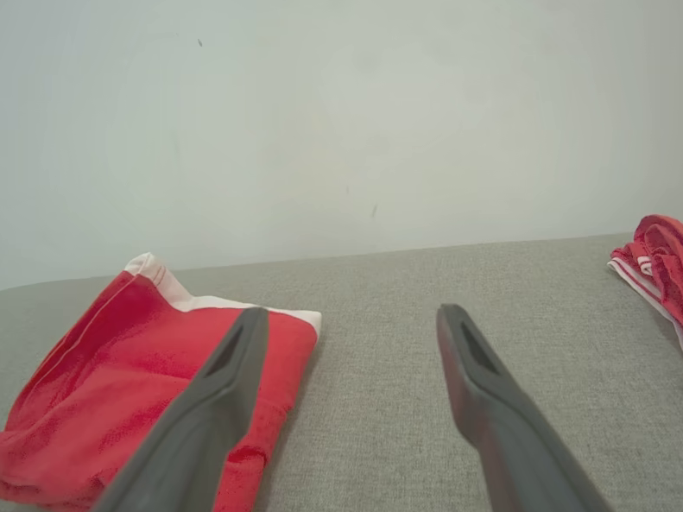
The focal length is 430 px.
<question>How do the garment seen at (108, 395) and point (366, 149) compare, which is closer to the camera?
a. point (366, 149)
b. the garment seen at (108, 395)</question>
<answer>b</answer>
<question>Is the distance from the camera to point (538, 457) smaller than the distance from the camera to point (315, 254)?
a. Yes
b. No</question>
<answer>a</answer>
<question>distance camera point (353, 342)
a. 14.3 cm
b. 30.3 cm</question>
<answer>b</answer>
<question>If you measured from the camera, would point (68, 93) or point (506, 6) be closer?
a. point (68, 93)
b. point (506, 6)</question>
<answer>b</answer>
